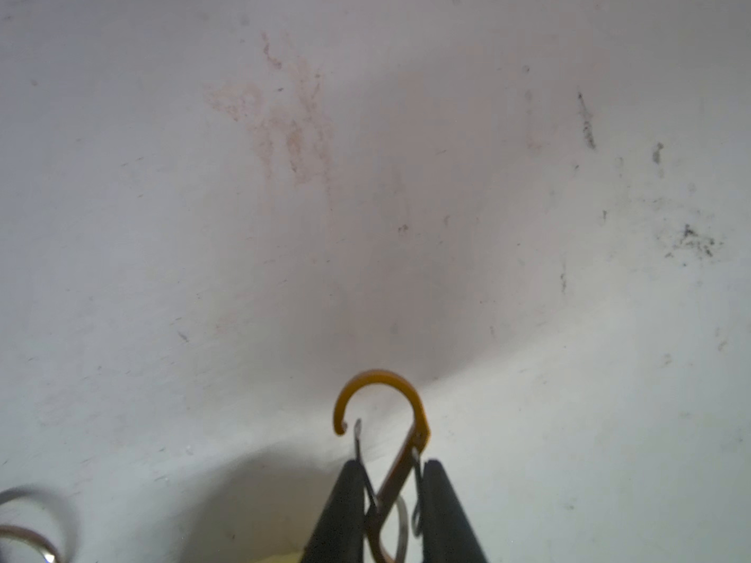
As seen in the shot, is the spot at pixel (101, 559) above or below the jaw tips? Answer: below
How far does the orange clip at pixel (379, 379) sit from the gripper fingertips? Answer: 3.9 cm
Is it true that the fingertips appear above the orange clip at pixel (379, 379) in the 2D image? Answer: no
